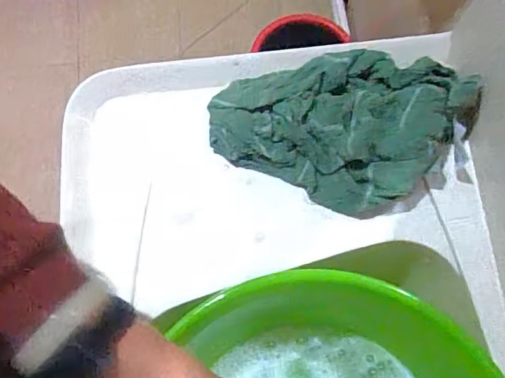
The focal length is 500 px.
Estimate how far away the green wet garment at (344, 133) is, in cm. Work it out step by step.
Edges: (206, 108), (480, 108)
True span ≈ 26.4 cm
Span in the image = 480 - 206 = 274 px
Depth = focal length × true span / span in the image = 500 × 26.4 / 274 = 48.2 cm
